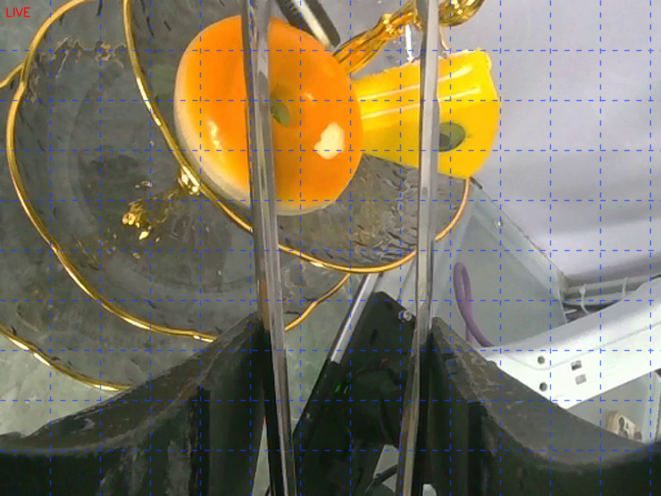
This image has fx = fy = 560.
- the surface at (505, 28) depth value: 0.46 m.
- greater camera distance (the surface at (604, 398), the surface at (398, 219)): The surface at (604, 398).
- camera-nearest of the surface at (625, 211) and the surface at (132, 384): The surface at (132, 384).
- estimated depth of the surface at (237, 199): 0.18 m.
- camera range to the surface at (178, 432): 0.08 m.
